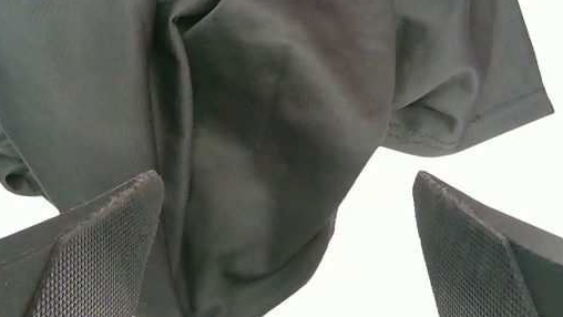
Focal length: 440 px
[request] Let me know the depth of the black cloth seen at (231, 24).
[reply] It's roughly 18.1 centimetres from the lens.
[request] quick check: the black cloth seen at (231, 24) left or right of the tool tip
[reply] The black cloth seen at (231, 24)? left.
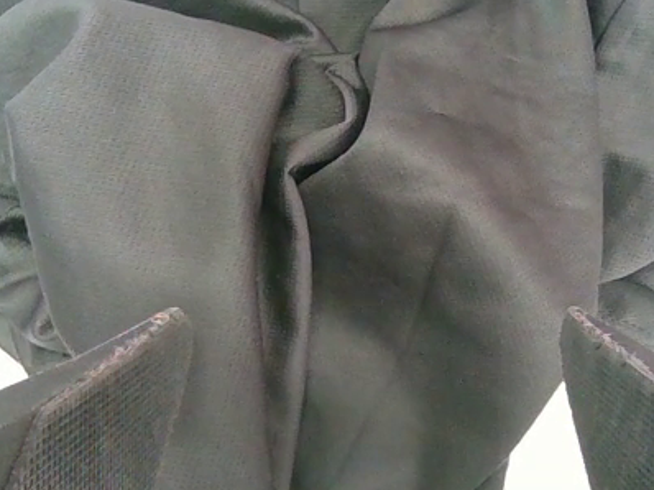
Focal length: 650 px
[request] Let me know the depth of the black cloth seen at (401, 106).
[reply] It's roughly 19.6 centimetres from the lens.
